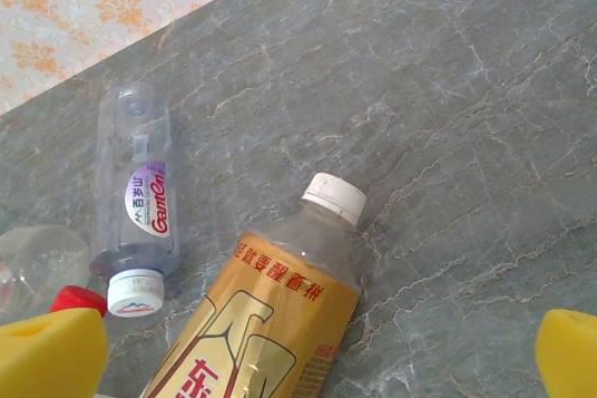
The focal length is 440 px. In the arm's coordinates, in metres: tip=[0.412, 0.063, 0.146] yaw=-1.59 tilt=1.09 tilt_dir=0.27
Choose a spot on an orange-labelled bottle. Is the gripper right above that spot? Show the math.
Orange-labelled bottle: at (260, 337)
Spot straight below the gripper: (461, 383)
Offset right in the picture ~ -0.065 m
Offset up in the picture ~ 0.015 m
Picture right, in the arm's axes = (cos(yaw), sin(yaw)) = (cos(-1.59), sin(-1.59)) = (-0.019, -1.000)
Picture up, in the arm's axes = (-sin(yaw), cos(yaw)) = (1.000, -0.019)
Move = offset right * picture right + offset up * picture up = -0.065 * (-0.019, -1.000) + 0.015 * (1.000, -0.019) = (0.016, 0.065) m
Goal = tip + move = (0.412, 0.063) + (0.016, 0.065) = (0.428, 0.128) m
Distance to move = sqrt(0.016**2 + 0.065**2) = 0.067 m
Lined up (within 0.02 m)? 0.067 >= 0.02, so no
